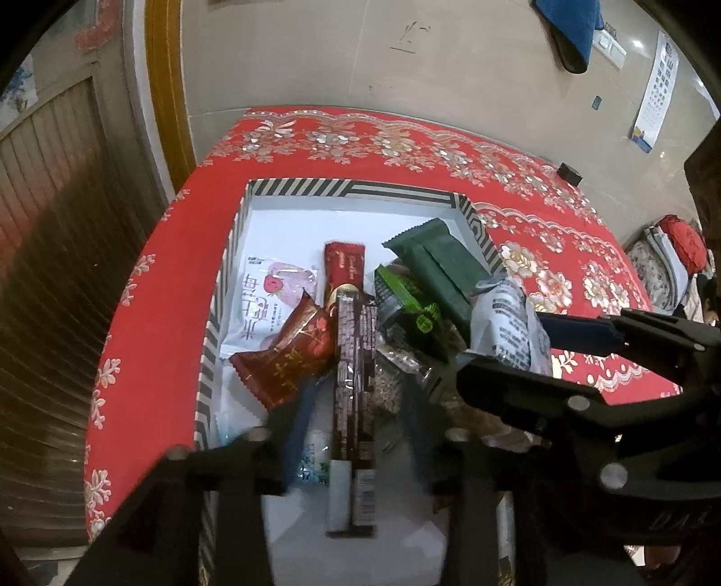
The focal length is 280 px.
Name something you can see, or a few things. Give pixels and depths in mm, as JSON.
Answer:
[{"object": "striped-rim box", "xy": [342, 187], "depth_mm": 245}, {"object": "red floral tablecloth", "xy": [540, 216], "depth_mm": 356}, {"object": "white strawberry packet", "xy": [266, 293], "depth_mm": 178}, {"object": "red-brown packet", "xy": [288, 355], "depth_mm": 150}, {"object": "dark green packet", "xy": [439, 266], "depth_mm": 161}, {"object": "long dark brown bar", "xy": [354, 360], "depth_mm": 152}]

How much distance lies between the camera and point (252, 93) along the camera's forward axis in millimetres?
422

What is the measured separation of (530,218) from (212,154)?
479 mm

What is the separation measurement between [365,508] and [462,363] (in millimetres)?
93

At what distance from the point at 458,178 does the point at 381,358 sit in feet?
1.069

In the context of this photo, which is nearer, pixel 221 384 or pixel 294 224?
pixel 221 384

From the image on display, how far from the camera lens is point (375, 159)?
344 millimetres

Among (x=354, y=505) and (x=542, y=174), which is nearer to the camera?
(x=354, y=505)

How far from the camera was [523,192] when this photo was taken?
1.278ft

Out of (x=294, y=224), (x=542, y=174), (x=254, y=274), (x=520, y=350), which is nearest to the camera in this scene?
(x=520, y=350)

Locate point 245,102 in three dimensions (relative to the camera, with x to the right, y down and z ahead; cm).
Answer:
(-23.8, -44.7, 43.6)

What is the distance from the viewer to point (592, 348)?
0.100m

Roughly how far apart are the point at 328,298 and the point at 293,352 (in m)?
0.060

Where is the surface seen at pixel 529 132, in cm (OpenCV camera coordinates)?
(45.0, -46.1, 50.3)

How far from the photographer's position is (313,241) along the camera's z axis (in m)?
0.238

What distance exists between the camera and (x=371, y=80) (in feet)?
1.396

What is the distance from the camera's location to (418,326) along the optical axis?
15.3cm

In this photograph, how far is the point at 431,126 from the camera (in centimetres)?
47.7
